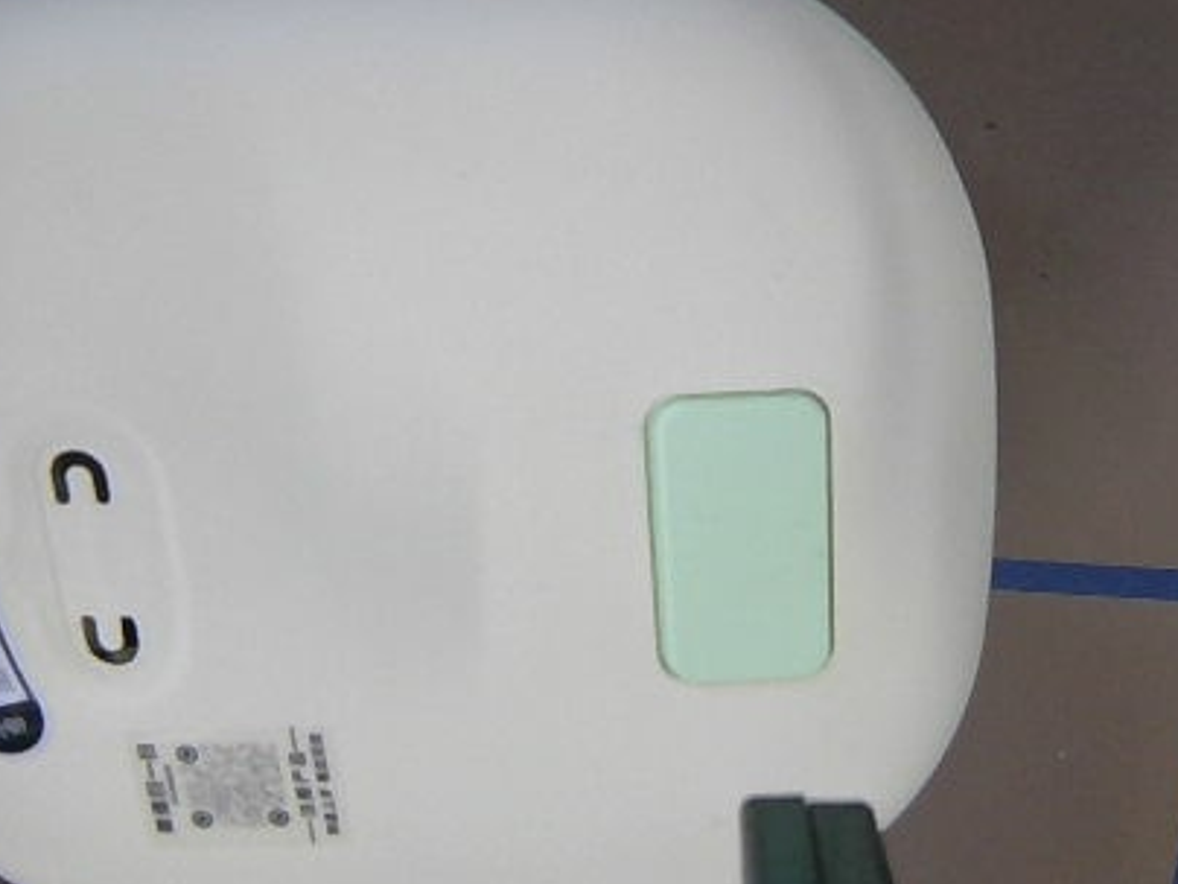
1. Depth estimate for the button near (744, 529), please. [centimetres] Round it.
approximately 19 centimetres
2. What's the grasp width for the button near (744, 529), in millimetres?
approximately 26 millimetres
